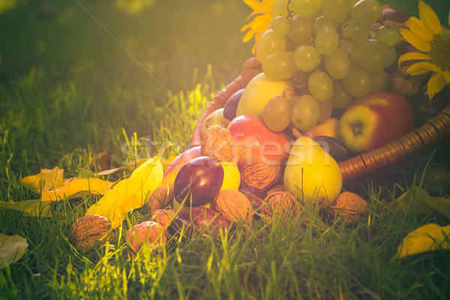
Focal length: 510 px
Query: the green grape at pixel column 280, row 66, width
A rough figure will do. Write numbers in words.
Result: Three centimetres.
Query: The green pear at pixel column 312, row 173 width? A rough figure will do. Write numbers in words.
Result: Five centimetres.
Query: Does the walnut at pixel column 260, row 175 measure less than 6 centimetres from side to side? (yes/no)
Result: Yes.
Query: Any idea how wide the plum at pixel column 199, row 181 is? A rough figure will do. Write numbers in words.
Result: Four centimetres.
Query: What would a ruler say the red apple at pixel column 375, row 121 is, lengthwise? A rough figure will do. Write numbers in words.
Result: Seven centimetres.
